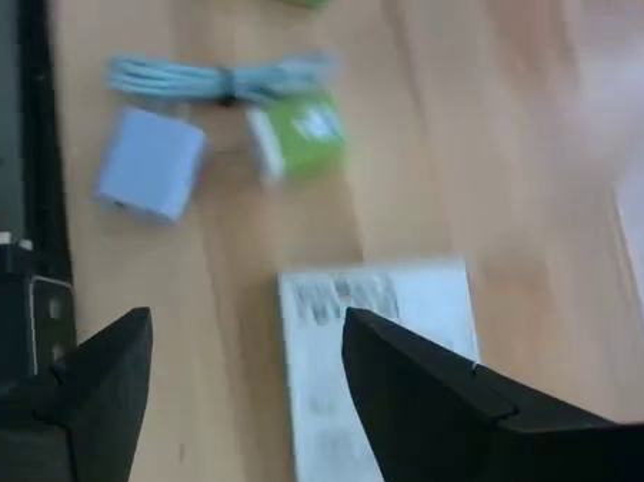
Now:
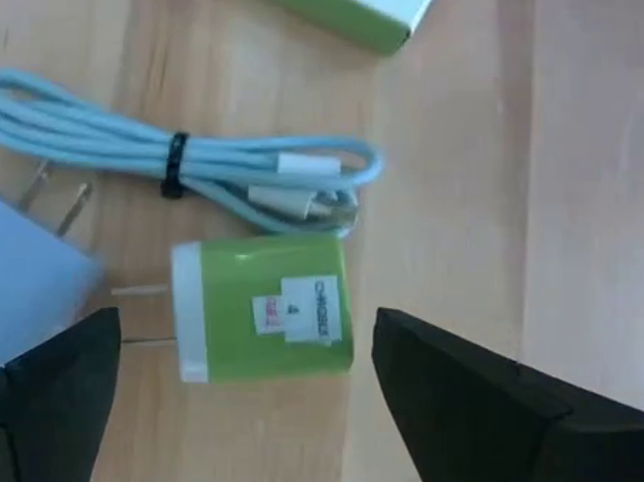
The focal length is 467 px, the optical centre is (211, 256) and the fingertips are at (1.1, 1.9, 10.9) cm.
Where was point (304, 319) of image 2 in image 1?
[322, 128]
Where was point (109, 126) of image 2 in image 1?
[189, 71]
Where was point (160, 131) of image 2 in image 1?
[215, 71]
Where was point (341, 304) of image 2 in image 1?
[337, 120]
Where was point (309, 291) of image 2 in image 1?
[321, 115]
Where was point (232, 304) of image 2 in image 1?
[288, 126]
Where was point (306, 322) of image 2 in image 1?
[324, 129]
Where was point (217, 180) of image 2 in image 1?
[254, 88]
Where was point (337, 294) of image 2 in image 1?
[335, 115]
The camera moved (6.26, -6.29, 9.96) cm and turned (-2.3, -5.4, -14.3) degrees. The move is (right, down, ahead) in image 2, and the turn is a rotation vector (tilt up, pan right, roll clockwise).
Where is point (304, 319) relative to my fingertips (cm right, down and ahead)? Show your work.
In image 1: (322, 128)
Lens distortion: small
Without the rotation = (322, 128) rotated by (2.3, 5.4, 14.3) degrees = (403, 142)
Shift in y = 142 − 319 = -177 px
Pixels from centre = 142 − 256 = -114 px
Depth = (focal length × move down − pixels from centre × move ahead) ÷ shift = (467 × (-6.29) − (-114) × 9.96) ÷ (-177) = (-2937.43 − (-1135.44)) ÷ (-177) = -1801.99 ÷ (-177) = 10.2 cm
Right of the camera = (x − centre x) × depth ÷ focal length = (304 − 211) × 10.2 ÷ 467 = 2.0 cm
Down from the camera = (y − centre y) × depth ÷ focal length = (319 − 256) × 10.2 ÷ 467 = 1.4 cm
Offset = (right, down, depth) − fingertips = (2.0, 1.4, 10.2) − (1.1, 1.9, 10.9) = (0.9, -0.5, -0.7) cm
Between the fingers? yes
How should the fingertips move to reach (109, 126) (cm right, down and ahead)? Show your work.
In image 1: (189, 71)
Lens distortion: small
Without the rotation = (189, 71) rotated by (2.3, 5.4, 14.3) degrees = (282, 54)
Shift in x = 282 − 109 = 173 px
Pixels from centre = 282 − 211 = 71 px
Depth = (focal length × move right − pixels from centre × move ahead) ÷ shift = (467 × 6.26 − 71 × 9.96) ÷ 173 = (2923.42 − 707.16) ÷ 173 = 2216.26 ÷ 173 = 12.8 cm
Right of the camera = (x − centre x) × depth ÷ focal length = (109 − 211) × 12.8 ÷ 467 = -2.8 cm
Down from the camera = (y − centre y) × depth ÷ focal length = (126 − 256) × 12.8 ÷ 467 = -3.6 cm
Offset = (right, down, depth) − fingertips = (-2.8, -3.6, 12.8) − (1.1, 1.9, 10.9) = (-3.9, -5.5, 1.9) cm
Between the fingers? no
